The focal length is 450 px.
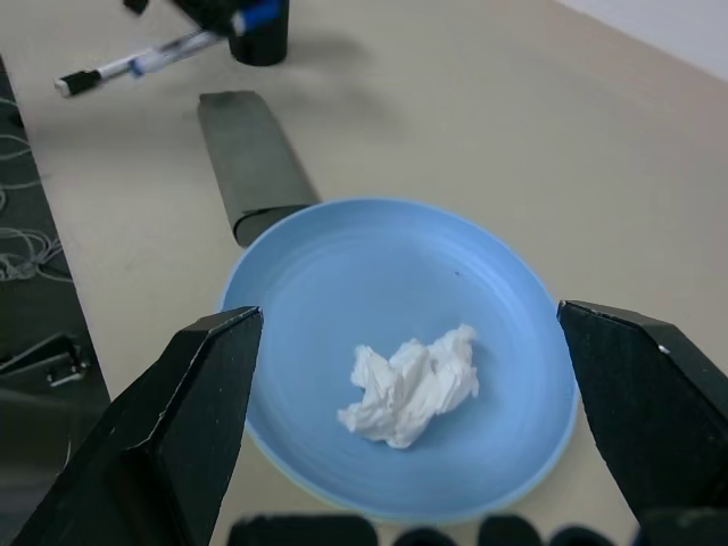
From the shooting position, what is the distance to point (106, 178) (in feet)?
1.089

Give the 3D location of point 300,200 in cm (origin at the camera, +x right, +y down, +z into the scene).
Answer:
(-3.8, -4.7, 29.7)

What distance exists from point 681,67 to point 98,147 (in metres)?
0.704

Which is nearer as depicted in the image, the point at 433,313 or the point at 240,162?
the point at 433,313

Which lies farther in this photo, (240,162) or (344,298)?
(240,162)

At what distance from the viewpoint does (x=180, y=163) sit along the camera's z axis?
351mm

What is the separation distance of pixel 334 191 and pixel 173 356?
0.285 m

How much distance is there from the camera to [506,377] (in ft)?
0.806

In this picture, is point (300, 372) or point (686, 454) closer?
point (686, 454)

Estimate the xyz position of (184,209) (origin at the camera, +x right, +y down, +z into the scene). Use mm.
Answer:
(-123, -44, 316)

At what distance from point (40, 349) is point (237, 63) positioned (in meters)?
0.874

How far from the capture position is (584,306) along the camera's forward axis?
92 millimetres

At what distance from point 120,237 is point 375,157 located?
207 millimetres

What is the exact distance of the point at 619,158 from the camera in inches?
16.68

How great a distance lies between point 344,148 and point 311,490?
28.0cm

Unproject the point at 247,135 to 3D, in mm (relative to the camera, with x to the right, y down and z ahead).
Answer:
(-85, -104, 341)

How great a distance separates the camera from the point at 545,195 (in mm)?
373

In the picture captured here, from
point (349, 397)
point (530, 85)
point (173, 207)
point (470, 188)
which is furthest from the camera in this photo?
point (530, 85)

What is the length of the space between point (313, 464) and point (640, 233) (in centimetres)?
31.3

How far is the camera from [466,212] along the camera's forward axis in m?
0.349

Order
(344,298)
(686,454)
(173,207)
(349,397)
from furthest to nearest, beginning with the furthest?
(173,207) → (344,298) → (349,397) → (686,454)

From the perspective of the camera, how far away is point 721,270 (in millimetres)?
337

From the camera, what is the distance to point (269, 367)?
0.231 m
